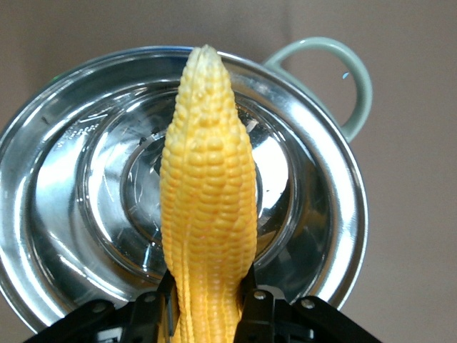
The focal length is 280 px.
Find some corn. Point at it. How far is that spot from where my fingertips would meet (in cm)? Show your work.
Where the fingertips would meet: at (212, 273), depth ≈ 16.4 cm
Corn: at (208, 186), depth ≈ 11.5 cm
Forward = object depth - fingertip depth = 11.5 - 16.4 = -4.9 cm
Right of the fingertips ≈ 0.2 cm
Down from the fingertips ≈ -5.4 cm
Straight-line distance = √(forward² + right² + down²) = √((-4.9)² + 0.2² + (-5.4)²) = 7.3 cm
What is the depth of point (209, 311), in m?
0.131
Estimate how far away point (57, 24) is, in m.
0.245
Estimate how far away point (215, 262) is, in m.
0.126
